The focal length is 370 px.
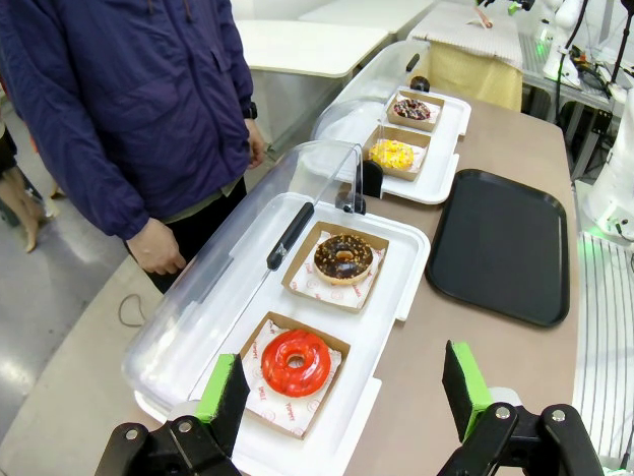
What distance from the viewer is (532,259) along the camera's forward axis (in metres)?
0.595

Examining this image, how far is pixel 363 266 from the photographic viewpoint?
56.7cm

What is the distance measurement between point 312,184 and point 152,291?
4.172 feet

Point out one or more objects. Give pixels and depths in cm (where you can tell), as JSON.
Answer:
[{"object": "black tray", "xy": [504, 245], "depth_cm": 61.9}, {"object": "red-glazed ring donut", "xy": [294, 360]}]

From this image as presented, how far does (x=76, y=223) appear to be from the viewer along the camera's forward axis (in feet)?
6.568

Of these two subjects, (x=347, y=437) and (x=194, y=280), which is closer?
(x=347, y=437)

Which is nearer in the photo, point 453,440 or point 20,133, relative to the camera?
point 453,440

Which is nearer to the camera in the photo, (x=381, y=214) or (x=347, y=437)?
(x=347, y=437)

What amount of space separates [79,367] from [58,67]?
57.28 inches

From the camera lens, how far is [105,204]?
0.500m

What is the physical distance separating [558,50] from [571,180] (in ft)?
2.497

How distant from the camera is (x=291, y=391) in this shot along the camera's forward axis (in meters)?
0.434

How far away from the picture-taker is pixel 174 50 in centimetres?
51.6

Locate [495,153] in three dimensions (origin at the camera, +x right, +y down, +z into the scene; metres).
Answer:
(0.433, -0.208, 0.809)

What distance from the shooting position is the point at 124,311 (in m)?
1.575

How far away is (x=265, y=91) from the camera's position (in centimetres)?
205.7

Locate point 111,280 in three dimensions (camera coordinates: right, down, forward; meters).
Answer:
(-1.067, 0.214, 1.699)

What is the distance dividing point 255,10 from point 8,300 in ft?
7.117
